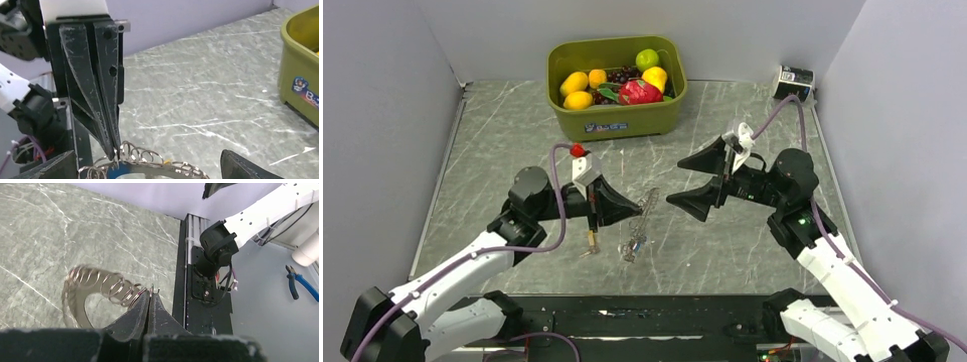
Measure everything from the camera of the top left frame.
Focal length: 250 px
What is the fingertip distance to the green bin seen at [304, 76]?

That's about 41.9 cm.

